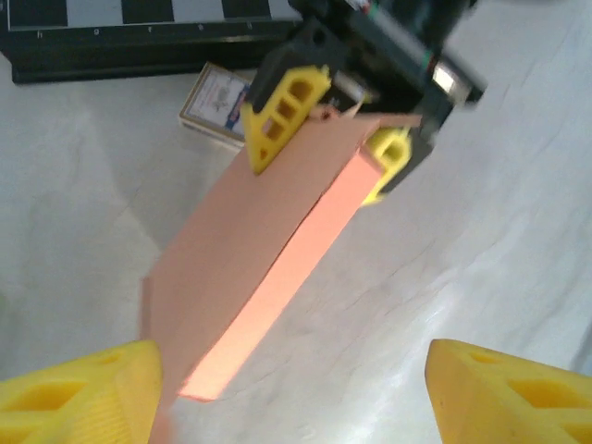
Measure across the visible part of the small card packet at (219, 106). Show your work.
Real size ≈ 6.0 cm
Edge pixels: (208, 134), (235, 73)
Size in pixels = √((235 − 208)² + (134 − 73)²) = 67 px
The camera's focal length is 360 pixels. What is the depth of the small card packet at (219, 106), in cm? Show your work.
Depth = focal length × real size ÷ size in pixels = 360 × 6.0 ÷ 67 = 32.2 cm
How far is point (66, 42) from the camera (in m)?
0.274
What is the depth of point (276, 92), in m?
0.173
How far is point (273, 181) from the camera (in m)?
0.167
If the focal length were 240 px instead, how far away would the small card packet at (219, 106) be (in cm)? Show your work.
Depth = focal length × real size ÷ size in pixels = 240 × 6.0 ÷ 67 = 21.5 cm
